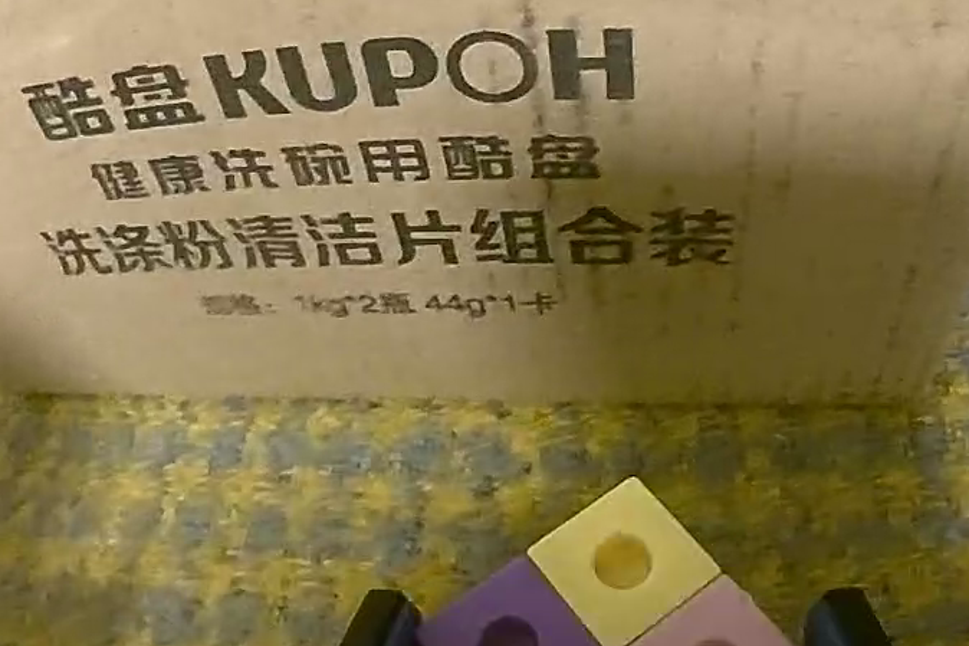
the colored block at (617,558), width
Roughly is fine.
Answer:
2 cm
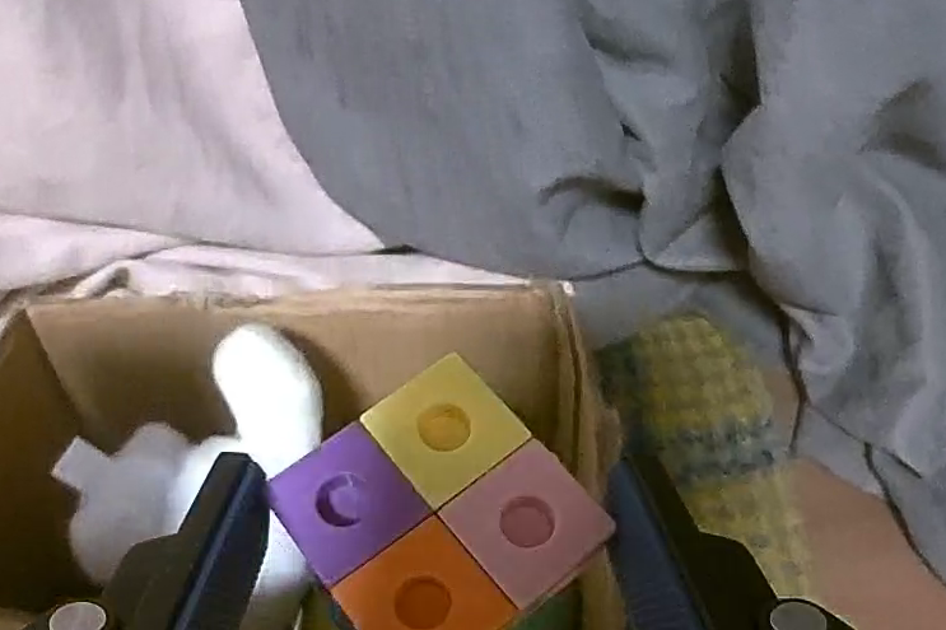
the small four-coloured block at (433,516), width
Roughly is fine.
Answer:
4 cm
